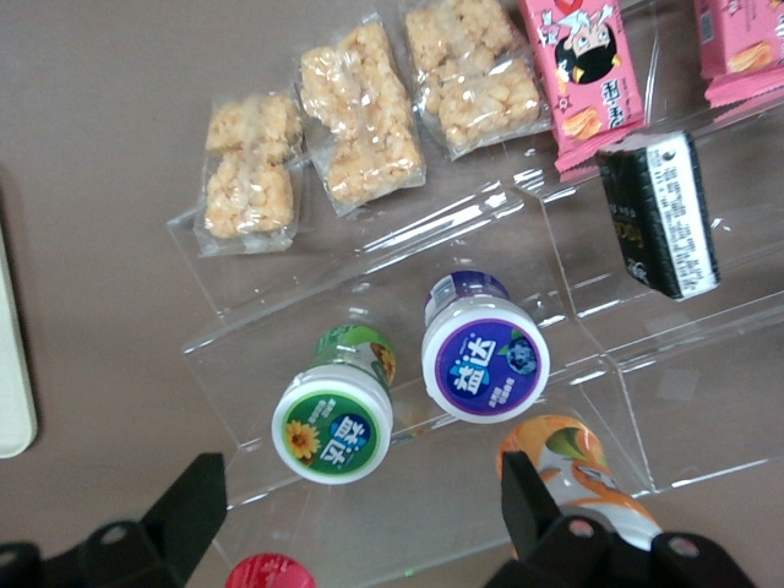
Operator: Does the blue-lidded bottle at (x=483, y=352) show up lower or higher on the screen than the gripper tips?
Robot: The blue-lidded bottle at (x=483, y=352) is higher in the image.
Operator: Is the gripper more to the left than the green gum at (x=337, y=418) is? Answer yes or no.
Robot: No
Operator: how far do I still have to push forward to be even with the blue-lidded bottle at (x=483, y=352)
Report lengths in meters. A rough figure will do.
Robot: Approximately 0.05m.
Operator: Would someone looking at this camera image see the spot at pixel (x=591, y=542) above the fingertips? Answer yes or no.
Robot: No.
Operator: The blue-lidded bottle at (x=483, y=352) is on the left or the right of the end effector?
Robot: My answer: right.
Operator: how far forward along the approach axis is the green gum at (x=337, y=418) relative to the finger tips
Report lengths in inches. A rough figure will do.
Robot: 2in.
